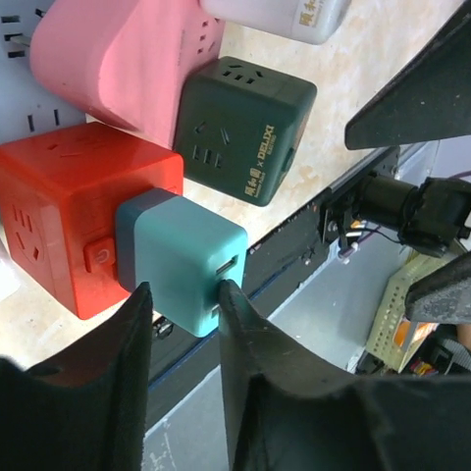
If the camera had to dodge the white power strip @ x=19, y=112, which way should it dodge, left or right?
right
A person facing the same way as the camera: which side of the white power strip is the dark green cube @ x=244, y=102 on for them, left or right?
right
